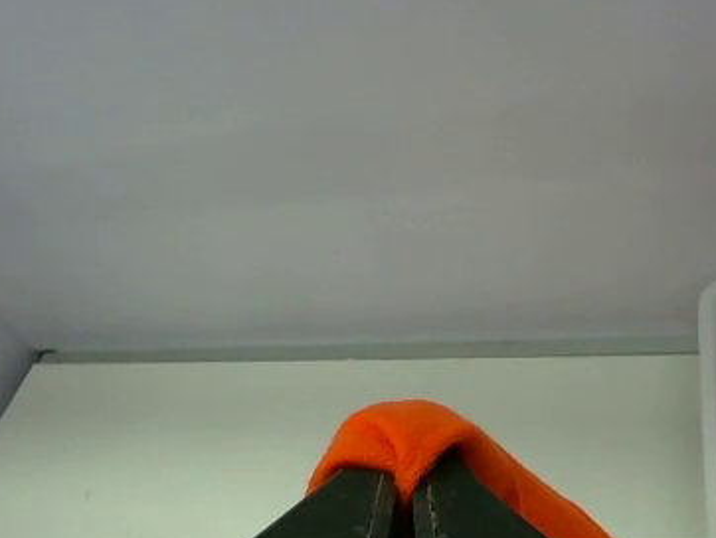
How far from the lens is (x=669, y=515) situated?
2.145 ft

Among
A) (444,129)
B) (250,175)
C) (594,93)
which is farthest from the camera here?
(250,175)

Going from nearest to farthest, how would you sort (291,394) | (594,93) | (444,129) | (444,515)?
(444,515)
(594,93)
(444,129)
(291,394)

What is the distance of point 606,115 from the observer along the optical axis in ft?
2.10

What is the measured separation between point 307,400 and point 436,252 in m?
0.23

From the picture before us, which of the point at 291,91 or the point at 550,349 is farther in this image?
the point at 550,349

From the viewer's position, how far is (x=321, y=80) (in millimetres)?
682

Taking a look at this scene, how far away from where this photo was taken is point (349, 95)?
2.254 feet

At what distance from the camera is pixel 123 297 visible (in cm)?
97.1

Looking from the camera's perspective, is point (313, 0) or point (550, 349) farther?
point (550, 349)

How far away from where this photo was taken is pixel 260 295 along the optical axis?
912 millimetres

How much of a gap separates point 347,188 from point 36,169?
1.101ft

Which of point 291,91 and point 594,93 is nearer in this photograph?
point 594,93

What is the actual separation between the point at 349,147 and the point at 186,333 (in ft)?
1.28

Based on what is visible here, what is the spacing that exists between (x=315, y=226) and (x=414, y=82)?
0.21 metres

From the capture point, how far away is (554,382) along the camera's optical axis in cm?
79.6

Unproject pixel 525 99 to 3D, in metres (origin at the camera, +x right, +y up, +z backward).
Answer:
(0.139, 0.140, -0.649)

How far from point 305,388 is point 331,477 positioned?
80.0cm

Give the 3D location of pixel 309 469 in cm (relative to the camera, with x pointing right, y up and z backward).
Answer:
(-5.0, -21.1, -81.2)

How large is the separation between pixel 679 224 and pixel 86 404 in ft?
2.40

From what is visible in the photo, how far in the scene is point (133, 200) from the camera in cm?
84.3

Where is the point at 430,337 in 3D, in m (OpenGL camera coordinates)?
(0.084, -0.079, -0.896)

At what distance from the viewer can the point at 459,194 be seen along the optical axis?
737 mm
